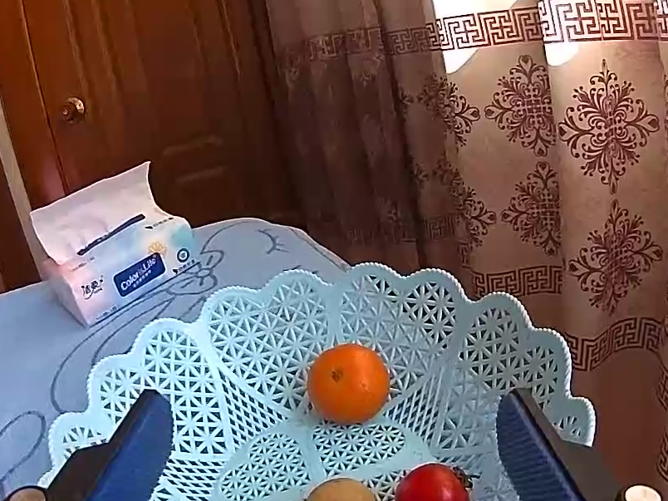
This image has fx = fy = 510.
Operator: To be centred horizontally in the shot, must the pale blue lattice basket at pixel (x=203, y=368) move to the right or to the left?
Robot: right
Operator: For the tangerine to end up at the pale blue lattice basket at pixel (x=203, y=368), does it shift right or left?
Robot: left
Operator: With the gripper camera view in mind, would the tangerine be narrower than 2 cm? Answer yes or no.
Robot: no
